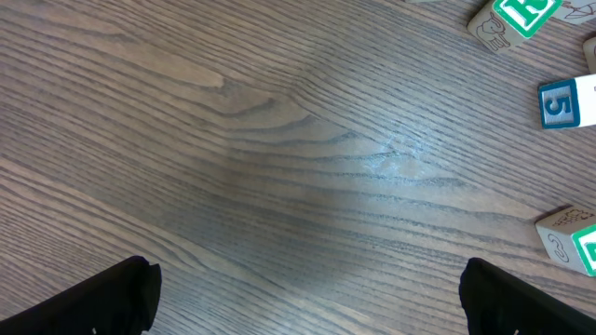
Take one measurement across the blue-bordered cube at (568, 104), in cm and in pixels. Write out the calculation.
Actual span ≈ 2.9 cm
Opposite edges: (566, 80), (571, 126)
Span in pixels = √((571 − 566)² + (126 − 80)²) = 46 px
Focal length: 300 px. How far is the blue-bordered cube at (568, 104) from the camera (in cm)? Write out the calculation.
Depth = focal length × actual span ÷ span in pixels = 300 × 2.9 ÷ 46 = 18.9 cm
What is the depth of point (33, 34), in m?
0.22
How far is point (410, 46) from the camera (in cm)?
21.2
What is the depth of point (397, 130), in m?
0.21
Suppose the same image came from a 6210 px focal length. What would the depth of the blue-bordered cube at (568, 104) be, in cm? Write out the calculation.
Depth = focal length × actual span ÷ span in pixels = 6210 × 2.9 ÷ 46 = 391.5 cm
